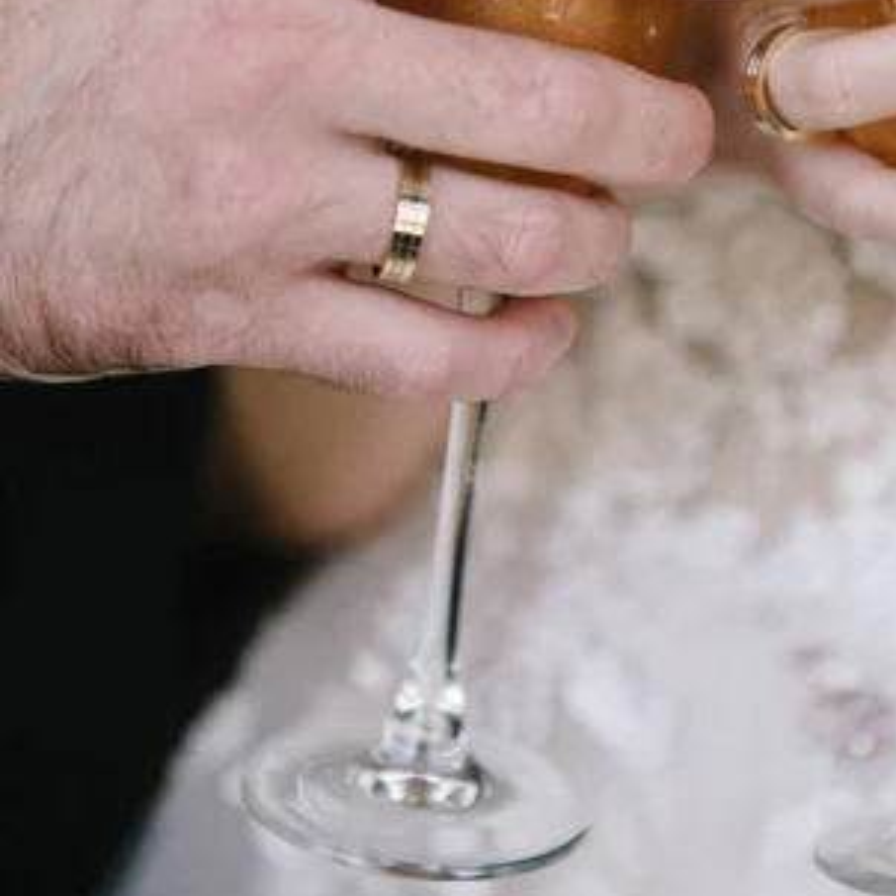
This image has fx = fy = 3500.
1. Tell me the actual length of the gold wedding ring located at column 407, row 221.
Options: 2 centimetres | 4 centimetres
2 centimetres
